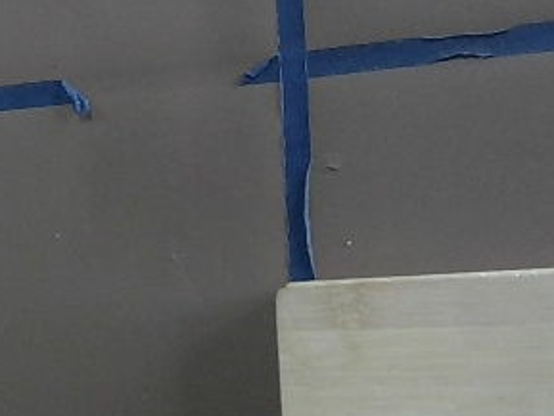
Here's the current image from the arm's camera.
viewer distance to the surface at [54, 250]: 32.9 cm
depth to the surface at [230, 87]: 31.7 cm
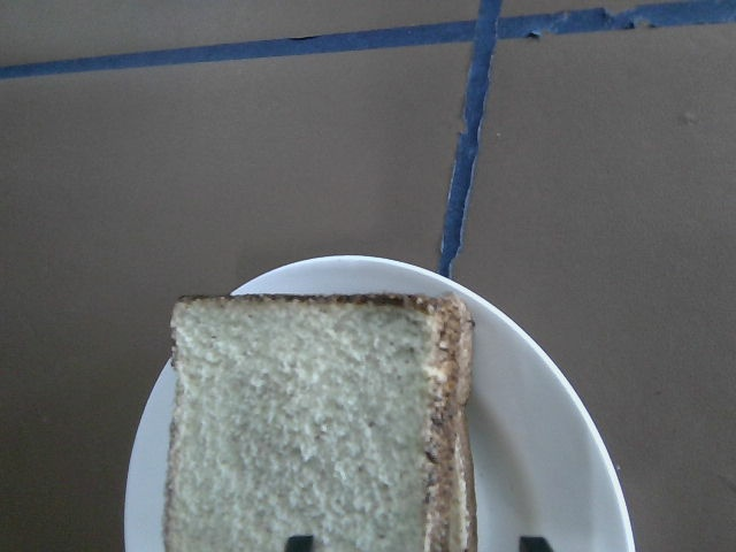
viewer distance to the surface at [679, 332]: 18.3 cm
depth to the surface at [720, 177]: 18.5 cm
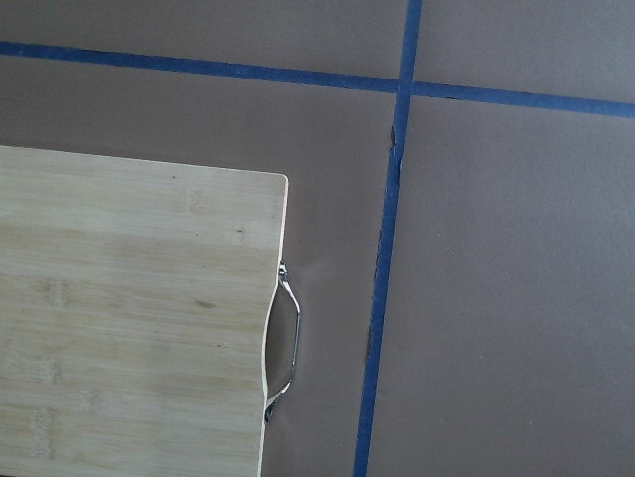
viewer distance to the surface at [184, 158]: 34.3 cm
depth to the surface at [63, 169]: 33.2 cm
